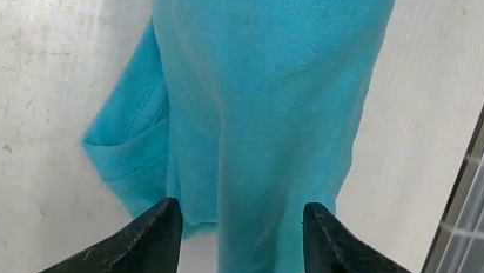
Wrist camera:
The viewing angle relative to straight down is 23°.
